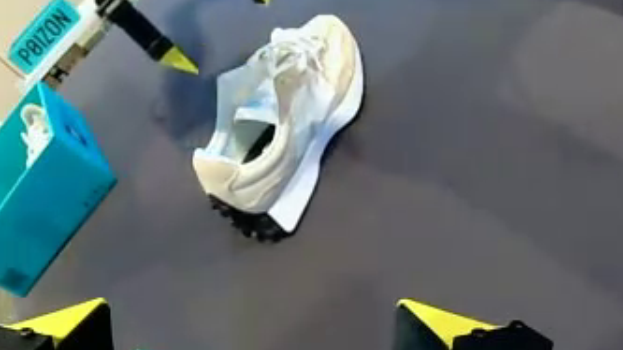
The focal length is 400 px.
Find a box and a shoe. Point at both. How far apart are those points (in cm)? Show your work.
Box: at (23, 212), depth ~ 55.4 cm
Shoe: at (292, 96), depth ~ 37.9 cm
Gap in the image plane ~ 43.3 cm
Depth gap = 55.4 - 37.9 = 17.5 cm
Distance = sqrt(gap in the image plane**2 + depth gap**2) = sqrt(43.3**2 + 17.5**2) = 46.7 cm
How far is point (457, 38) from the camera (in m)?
0.425
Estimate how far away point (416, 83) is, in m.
0.425
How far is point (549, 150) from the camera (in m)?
0.297
